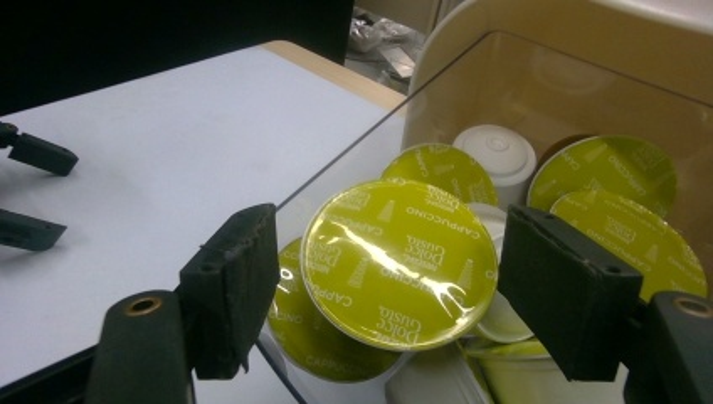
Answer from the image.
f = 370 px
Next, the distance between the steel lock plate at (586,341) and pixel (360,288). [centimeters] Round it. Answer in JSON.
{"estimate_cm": null}
Is a coffee capsule visible? Answer in JSON.
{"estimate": true}
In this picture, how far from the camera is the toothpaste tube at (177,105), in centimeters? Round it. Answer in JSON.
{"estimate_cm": null}
